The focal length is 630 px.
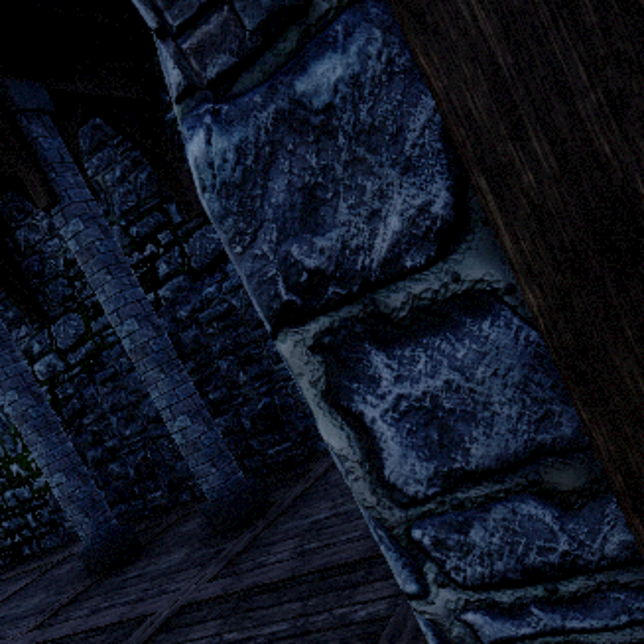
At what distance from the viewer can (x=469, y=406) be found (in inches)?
55.5

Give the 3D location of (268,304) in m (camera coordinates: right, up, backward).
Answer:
(-0.12, 0.04, -1.63)

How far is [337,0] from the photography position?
4.42 ft

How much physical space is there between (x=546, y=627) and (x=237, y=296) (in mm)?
8127

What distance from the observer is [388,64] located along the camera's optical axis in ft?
4.35

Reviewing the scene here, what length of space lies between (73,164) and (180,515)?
521 cm

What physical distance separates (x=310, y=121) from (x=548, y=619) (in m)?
1.30

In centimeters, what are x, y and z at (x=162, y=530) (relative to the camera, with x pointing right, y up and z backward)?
(-227, -307, -934)

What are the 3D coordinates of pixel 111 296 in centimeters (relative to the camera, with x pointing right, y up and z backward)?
(-230, 25, -745)

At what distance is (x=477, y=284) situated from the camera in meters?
1.34

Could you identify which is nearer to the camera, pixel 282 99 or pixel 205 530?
pixel 282 99

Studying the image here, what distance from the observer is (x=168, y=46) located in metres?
1.57

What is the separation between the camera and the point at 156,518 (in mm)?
10716

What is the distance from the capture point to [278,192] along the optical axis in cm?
152

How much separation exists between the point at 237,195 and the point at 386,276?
1.39ft

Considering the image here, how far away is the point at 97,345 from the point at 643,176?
11.3m

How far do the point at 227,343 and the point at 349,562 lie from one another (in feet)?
17.5

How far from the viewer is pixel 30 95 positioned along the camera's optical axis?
24.6ft

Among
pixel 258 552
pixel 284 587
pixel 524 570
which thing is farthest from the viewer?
pixel 258 552

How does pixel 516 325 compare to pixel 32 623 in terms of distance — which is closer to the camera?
pixel 516 325

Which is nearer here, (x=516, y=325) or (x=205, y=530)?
(x=516, y=325)

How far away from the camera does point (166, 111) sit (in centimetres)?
952

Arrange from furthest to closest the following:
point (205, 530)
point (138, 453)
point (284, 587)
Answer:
point (138, 453)
point (205, 530)
point (284, 587)
